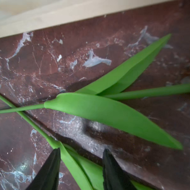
### I'm trying to tell which is farther from the camera, the tulip leaf near (78,169) or the surface at (55,139).
the surface at (55,139)

### Now determine: the surface at (187,91) or the surface at (7,70), which is farther from the camera?
the surface at (7,70)

### how far away is the surface at (124,11) from the camera in this shot
8.5 centimeters

### What depth does the camera see the surface at (44,127) at?
13.3 centimeters

### Depth to the surface at (118,125), please.
8.0 centimeters

### How far does the camera sit from the surface at (52,13)?
7.9 centimeters

